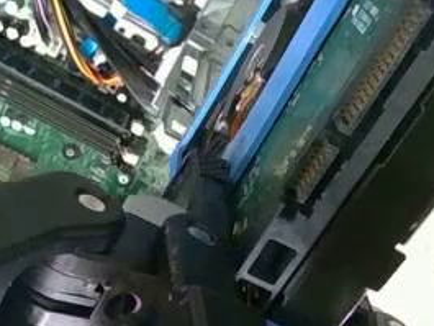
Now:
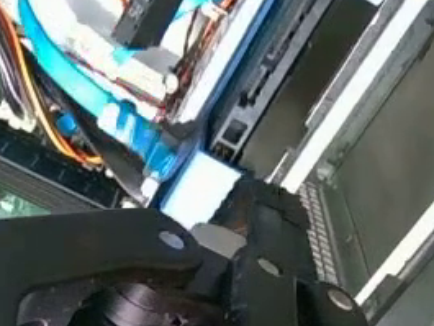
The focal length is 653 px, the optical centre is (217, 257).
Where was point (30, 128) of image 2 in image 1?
[54, 54]
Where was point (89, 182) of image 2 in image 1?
[103, 104]
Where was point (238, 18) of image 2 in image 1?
out of view
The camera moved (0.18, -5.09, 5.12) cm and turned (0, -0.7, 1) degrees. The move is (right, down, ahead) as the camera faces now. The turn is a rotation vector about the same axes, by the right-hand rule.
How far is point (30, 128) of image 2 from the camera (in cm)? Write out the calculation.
In image 1: (54, 54)
Lens distortion: small
With the camera's turn undone = (54, 54) rotated by (0, 0.7, -1) degrees = (59, 57)
Disparity in y = 57 - 128 = -71 px
Pixels from centre = 57 - 257 = -200 px
Depth = (focal length × move down - pixels from centre × move ahead) / disparity = (653 × (-5.09) - (-200) × 5.12) / (-71) = (-3323.77 - (-1024)) / (-71) = -2299.77 / (-71) = 32.4 cm
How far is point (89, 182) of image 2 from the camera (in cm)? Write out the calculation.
In image 1: (103, 104)
Lens distortion: small
With the camera's turn undone = (103, 104) rotated by (0, 0.7, -1) degrees = (109, 106)
Disparity in y = 106 - 182 = -76 px
Pixels from centre = 106 - 257 = -151 px
Depth = (focal length × move down - pixels from centre × move ahead) / disparity = (653 × (-5.09) - (-151) × 5.12) / (-76) = (-3323.77 - (-773.12)) / (-76) = -2550.65 / (-76) = 33.6 cm
